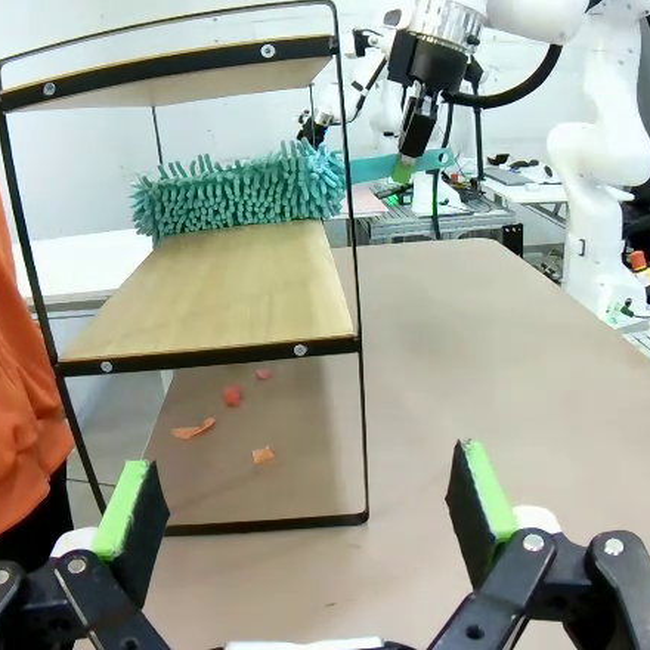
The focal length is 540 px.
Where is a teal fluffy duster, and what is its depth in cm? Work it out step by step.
Position in the image: (297, 183)
Edges: (133, 201), (344, 175)
Size in pixels = √((344 - 133)² + (201 - 175)²) = 213 px
Real size ≈ 26.9 cm
Distance = focal length · real size / size in pixels = 540 · 26.9 / 213 = 68.2 cm
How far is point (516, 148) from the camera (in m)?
3.436
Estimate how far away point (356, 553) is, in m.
0.356
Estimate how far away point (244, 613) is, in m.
0.315
